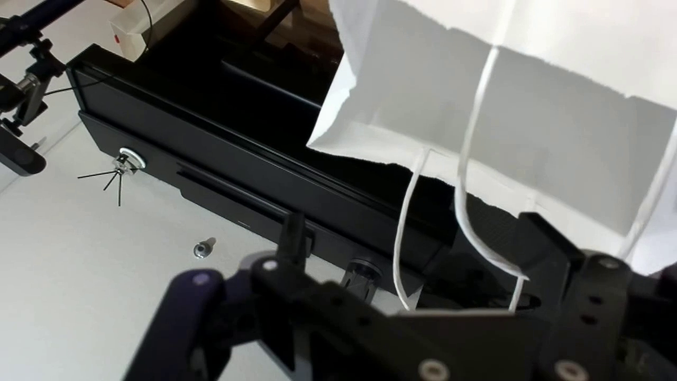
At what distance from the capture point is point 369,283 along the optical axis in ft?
4.795

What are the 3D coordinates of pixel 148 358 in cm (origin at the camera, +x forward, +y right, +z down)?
(8.1, -4.0, 3.5)

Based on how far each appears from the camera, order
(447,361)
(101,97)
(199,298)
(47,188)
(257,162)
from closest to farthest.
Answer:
1. (447,361)
2. (199,298)
3. (257,162)
4. (101,97)
5. (47,188)

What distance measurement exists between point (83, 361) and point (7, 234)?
629mm

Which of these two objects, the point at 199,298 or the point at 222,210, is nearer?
the point at 199,298

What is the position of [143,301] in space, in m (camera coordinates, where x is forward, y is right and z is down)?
(1.512, -0.769, 0.429)

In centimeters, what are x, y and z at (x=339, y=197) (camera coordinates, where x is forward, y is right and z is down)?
(122.4, -0.5, 1.8)

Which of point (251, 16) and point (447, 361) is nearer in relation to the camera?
point (447, 361)

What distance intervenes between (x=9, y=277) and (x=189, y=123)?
0.931 meters

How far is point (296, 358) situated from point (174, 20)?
2218 millimetres

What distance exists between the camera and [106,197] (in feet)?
5.622

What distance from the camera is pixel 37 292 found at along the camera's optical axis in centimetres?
145.6

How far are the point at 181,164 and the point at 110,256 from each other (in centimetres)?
48.0

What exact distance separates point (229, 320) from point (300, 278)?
0.081 ft

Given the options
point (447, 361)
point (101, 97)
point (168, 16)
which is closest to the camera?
point (447, 361)

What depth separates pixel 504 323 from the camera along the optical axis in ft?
0.311

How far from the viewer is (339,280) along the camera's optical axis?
5.042ft

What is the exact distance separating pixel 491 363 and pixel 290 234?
0.078 metres

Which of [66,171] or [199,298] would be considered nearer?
[199,298]

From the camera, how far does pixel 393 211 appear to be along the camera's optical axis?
118.9 centimetres

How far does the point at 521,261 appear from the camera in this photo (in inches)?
6.16

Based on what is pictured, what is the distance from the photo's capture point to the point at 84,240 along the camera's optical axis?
62.72 inches

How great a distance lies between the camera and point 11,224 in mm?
1572
